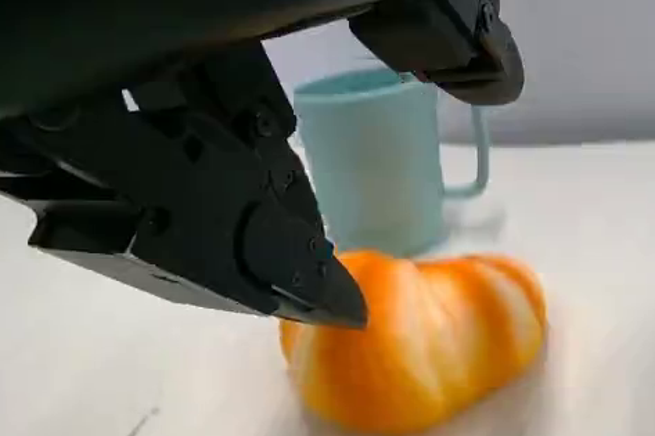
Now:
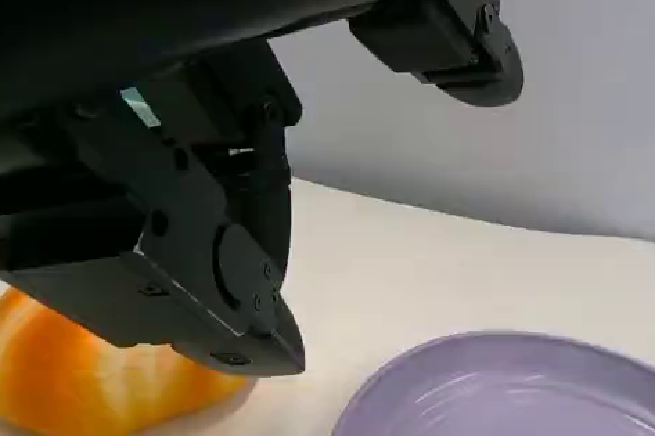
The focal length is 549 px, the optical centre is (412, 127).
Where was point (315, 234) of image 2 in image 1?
[530, 192]
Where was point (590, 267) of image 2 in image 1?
out of view
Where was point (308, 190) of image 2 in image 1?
[501, 154]
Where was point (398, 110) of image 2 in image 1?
[569, 45]
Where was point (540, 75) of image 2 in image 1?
out of view
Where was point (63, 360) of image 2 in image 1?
[367, 353]
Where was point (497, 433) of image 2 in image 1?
out of view
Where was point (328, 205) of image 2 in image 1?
[529, 162]
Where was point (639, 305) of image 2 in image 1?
out of view
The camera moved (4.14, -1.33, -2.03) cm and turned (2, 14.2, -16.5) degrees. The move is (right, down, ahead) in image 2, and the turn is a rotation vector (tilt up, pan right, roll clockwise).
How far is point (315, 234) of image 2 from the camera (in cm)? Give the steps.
In image 1: (530, 192)
Lens distortion: small
With the camera's turn undone = (530, 192) rotated by (-2, -14.2, 16.5) degrees = (369, 221)
Parallax in x = 369 - 315 = 54 px
Pixels from centre = 369 - 412 = -43 px
Depth = (focal length × move right - pixels from centre × move ahead) / parallax = (549 × 4.14 - (-43) × (-2.03)) / 54 = (2272.86 - 87.29) / 54 = 2185.57 / 54 = 40.5 cm
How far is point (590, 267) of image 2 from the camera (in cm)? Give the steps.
In image 1: out of view, so can't triangulate
Depth ≈ 43.4 cm
